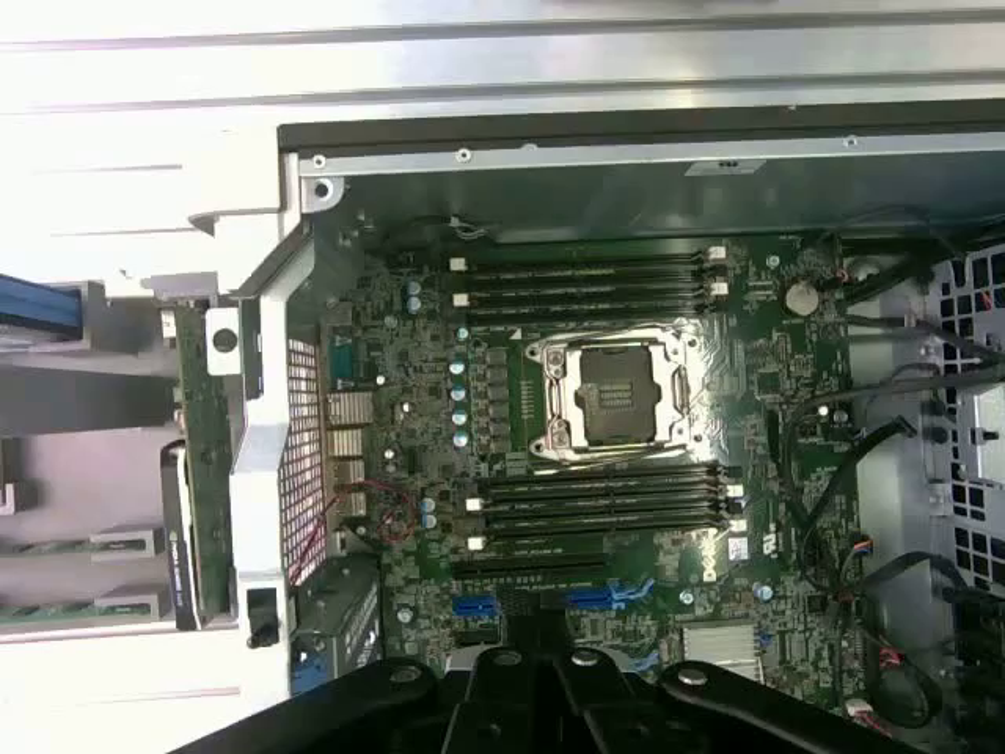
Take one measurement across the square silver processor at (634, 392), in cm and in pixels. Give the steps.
Physical span ≈ 9.0 cm
Endpoints: (546, 398), (698, 388)
Apparent span = √((698 - 546)² + (398 - 388)²) = 152 px
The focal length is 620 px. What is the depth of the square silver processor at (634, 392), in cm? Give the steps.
Depth = focal length · physical span / apparent span = 620 · 9.0 / 152 = 36.7 cm
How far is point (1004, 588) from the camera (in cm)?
33.2
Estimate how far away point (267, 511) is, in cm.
20.8
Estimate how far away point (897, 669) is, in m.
0.362
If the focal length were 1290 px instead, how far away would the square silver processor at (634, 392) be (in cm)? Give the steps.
Depth = focal length · physical span / apparent span = 1290 · 9.0 / 152 = 76.4 cm
